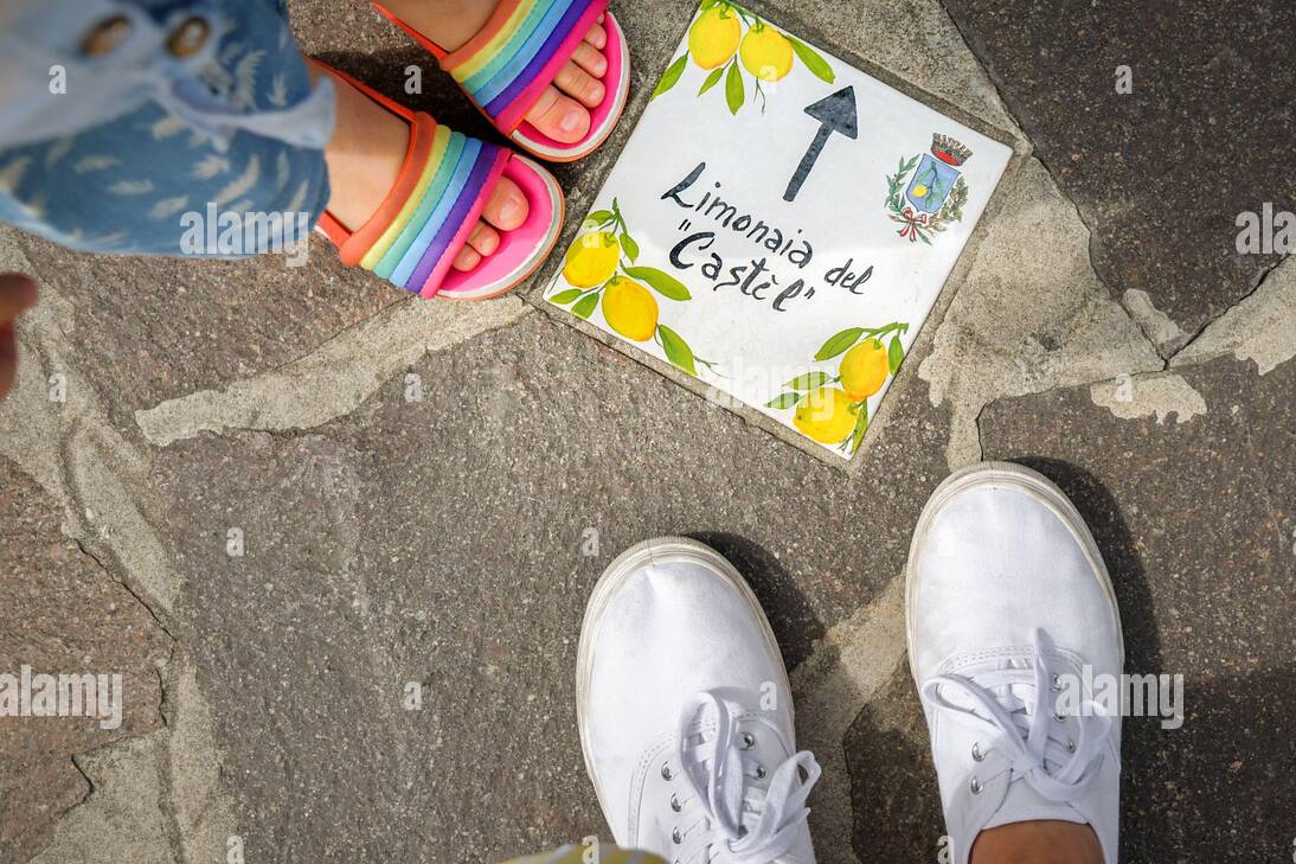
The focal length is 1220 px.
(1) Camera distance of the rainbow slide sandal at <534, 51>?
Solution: ~0.604 m.
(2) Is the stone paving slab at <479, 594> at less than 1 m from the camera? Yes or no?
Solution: Yes.
